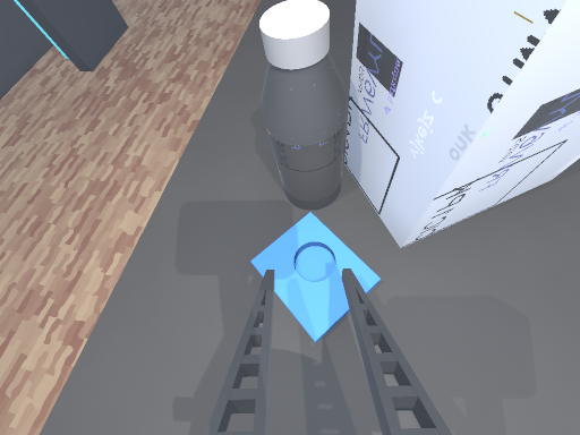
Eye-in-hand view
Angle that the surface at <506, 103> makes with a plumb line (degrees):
0
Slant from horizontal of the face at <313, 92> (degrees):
67
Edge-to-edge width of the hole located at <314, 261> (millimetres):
28
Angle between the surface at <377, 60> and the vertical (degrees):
0
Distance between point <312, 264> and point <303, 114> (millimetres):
101
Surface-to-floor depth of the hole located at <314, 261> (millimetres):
9
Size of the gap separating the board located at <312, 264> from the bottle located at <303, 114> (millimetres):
9
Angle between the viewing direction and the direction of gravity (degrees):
28
